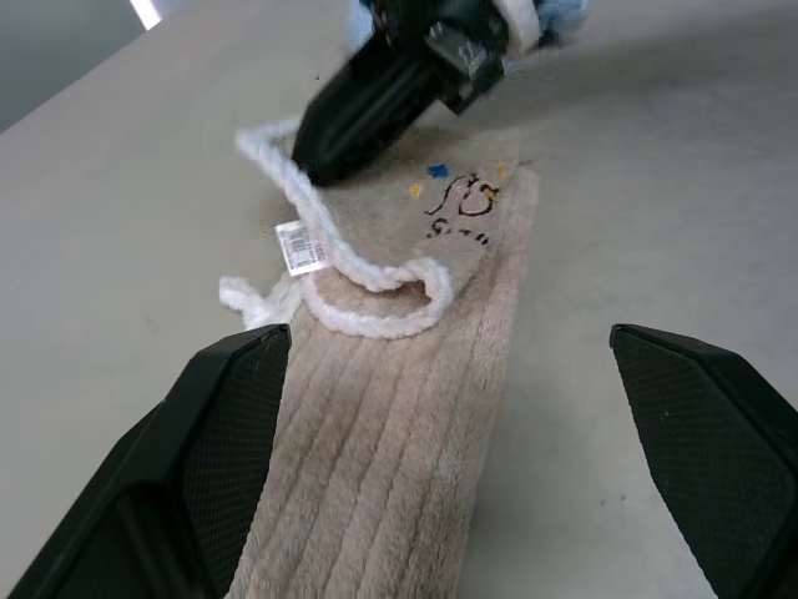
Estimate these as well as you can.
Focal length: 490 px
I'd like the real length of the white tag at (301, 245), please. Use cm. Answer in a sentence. Taking its longest dimension, the white tag at (301, 245) measures about 2.5 cm.
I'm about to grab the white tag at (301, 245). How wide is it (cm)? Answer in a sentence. The real width of the white tag at (301, 245) is roughly 1.6 cm.
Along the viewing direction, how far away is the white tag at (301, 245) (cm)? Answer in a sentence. The camera is separated from the white tag at (301, 245) by 22.5 cm.
